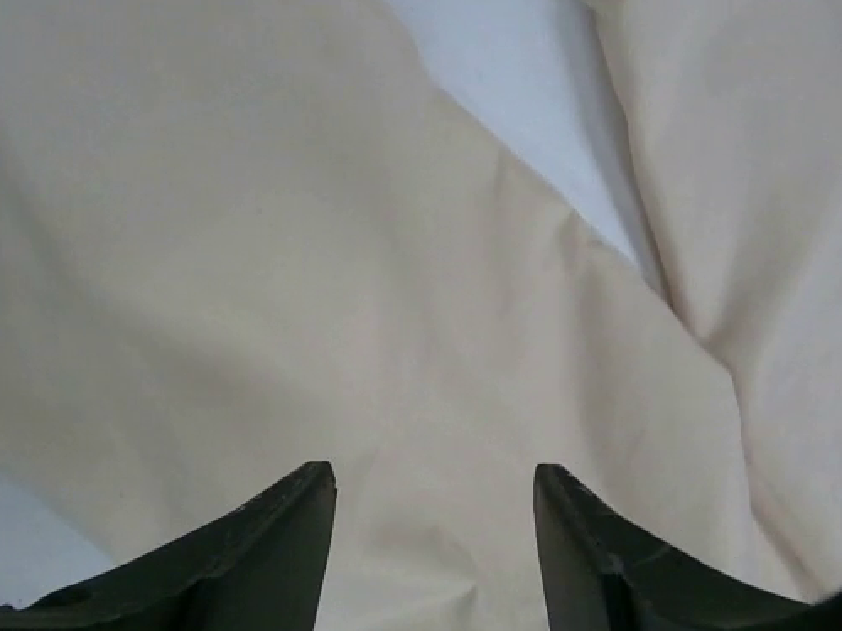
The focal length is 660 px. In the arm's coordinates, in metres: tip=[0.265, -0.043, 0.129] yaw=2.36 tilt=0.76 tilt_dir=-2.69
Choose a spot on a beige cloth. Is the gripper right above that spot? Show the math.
Beige cloth: at (262, 245)
Going straight down, the gripper lands at: (365, 394)
Offset right in the image ≈ -0.037 m
Offset up in the image ≈ 0.058 m
Image right, in the arm's axes = (cos(yaw), sin(yaw)) = (cos(2.36), sin(2.36)) = (-0.710, 0.704)
Image up, in the arm's axes = (-sin(yaw), cos(yaw)) = (-0.704, -0.710)
Move = offset right * image right + offset up * image up = -0.037 * (-0.710, 0.704) + 0.058 * (-0.704, -0.710) = (-0.015, -0.067) m
Target = tip + move = (0.265, -0.043) + (-0.015, -0.067) = (0.250, -0.110) m
Length of the move = sqrt((-0.015)^2 + (-0.067)^2) = 0.069 m
Lined up (within 0.02 m)? 0.069 >= 0.02, so no
